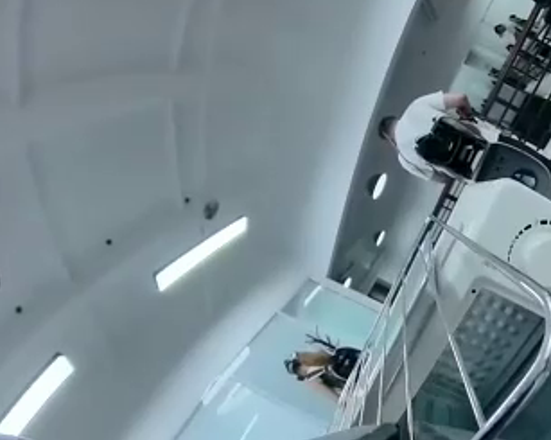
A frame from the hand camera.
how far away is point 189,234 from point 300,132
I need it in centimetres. Close to 189.5 centimetres.
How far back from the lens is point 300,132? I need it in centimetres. Roughly 368.3 centimetres from the viewpoint.
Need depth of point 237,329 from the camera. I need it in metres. Depth: 3.571 metres.
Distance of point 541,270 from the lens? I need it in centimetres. The depth is 10.9 centimetres.
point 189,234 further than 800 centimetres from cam nope
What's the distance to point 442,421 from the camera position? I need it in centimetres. 32.4 centimetres or so.
